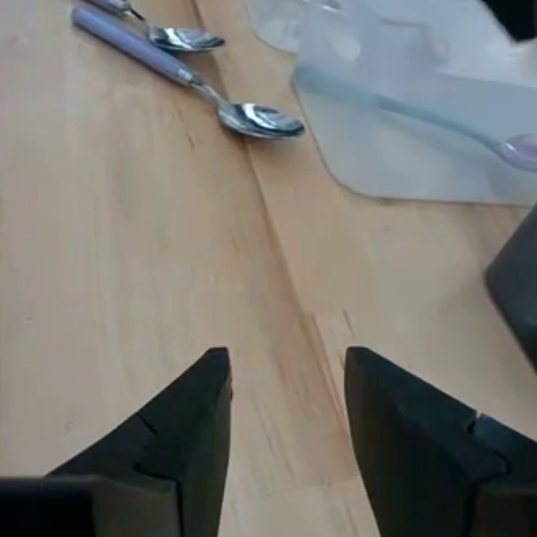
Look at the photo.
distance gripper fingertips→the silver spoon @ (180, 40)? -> 10.7 in
